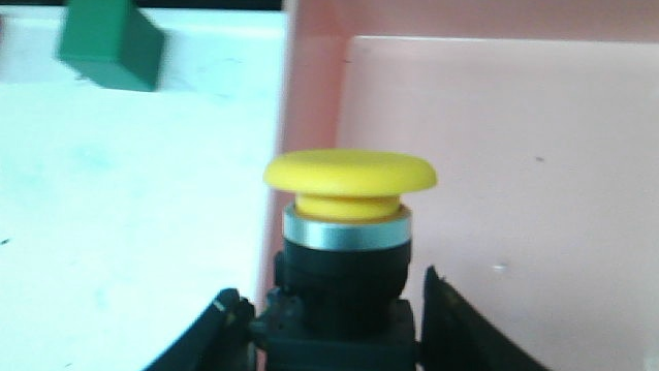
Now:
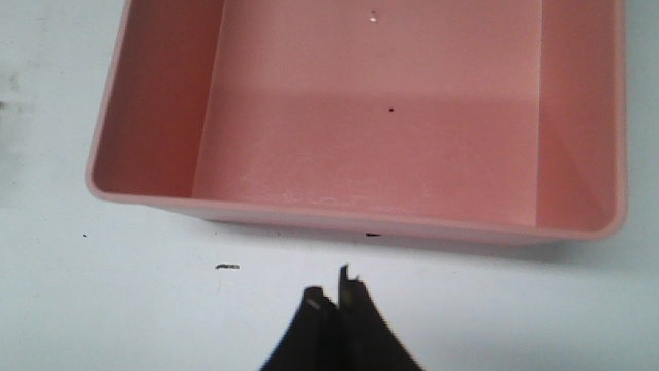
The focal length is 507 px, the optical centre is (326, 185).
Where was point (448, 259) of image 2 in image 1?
out of view
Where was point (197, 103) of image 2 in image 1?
hidden
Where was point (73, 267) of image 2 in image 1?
out of view
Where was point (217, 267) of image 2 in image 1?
out of view
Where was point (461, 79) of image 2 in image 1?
[615, 357]
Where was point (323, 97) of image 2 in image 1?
hidden
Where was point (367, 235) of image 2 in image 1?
out of view
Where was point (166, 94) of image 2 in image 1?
out of view
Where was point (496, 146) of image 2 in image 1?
out of view
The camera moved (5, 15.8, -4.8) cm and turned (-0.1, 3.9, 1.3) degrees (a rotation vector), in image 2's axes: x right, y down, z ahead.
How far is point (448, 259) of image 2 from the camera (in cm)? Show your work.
Match in image 1: out of view, so can't triangulate
Estimated depth: about 31.0 cm
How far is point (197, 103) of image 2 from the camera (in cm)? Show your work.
Match in image 1: hidden, so can't triangulate
Estimated depth: about 33.8 cm
